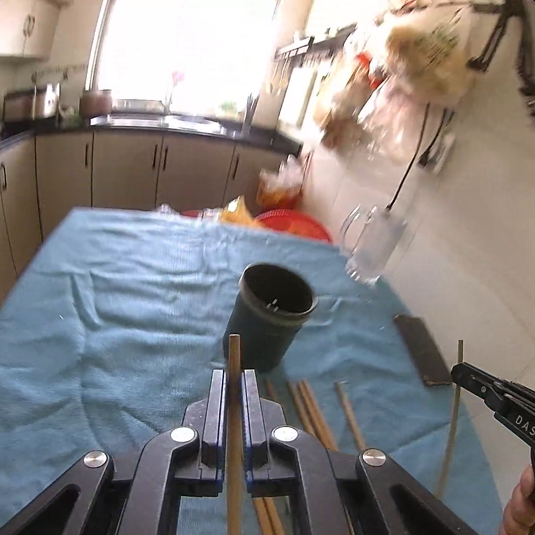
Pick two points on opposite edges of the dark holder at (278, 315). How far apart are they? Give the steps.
Actual size ≈ 7.1 cm
Edges: (236, 299), (293, 336)
Apparent size = √((293 - 236)² + (336 - 299)²) = 68 px
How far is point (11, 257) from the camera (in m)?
1.102
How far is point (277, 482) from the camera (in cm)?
6.5
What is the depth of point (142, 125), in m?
1.165
